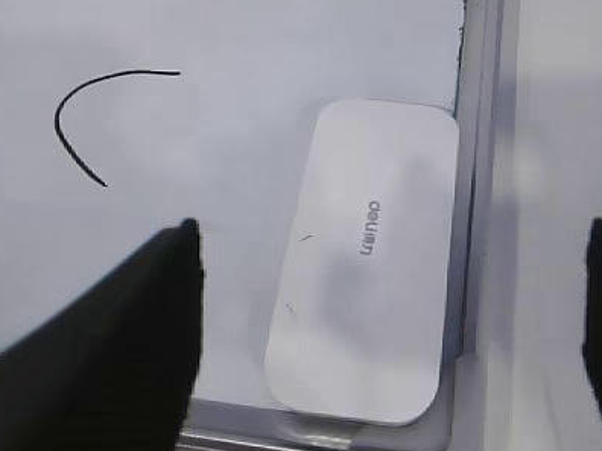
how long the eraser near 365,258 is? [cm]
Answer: around 13.1 cm
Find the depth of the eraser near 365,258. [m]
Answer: I'd estimate 0.279 m.
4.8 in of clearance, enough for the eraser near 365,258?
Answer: Yep
